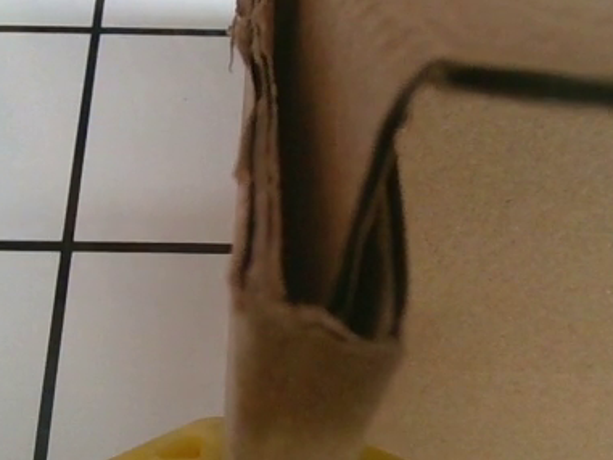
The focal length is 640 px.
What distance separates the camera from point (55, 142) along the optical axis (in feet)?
0.741

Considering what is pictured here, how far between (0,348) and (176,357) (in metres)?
0.055

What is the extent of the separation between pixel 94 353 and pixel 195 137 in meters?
0.088

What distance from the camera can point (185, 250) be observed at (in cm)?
21.3

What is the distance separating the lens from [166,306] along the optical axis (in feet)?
0.666

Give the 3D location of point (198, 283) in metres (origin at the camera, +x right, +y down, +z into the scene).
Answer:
(-0.036, 0.018, 0.208)

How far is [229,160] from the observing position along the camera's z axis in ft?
0.763

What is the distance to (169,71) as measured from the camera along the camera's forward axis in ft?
0.816

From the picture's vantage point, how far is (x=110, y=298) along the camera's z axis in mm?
201

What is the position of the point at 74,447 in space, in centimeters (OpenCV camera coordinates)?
(-6.7, 6.3, 17.8)

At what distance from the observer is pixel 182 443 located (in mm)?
82

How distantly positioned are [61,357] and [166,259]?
0.151ft

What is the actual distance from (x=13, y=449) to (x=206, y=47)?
167 millimetres

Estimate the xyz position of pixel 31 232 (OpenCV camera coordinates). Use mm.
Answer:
(-94, 1, 208)

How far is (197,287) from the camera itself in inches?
8.17

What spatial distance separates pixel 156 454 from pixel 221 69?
19.8cm

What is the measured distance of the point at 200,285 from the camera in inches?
8.19

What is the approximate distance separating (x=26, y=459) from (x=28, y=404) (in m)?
0.016
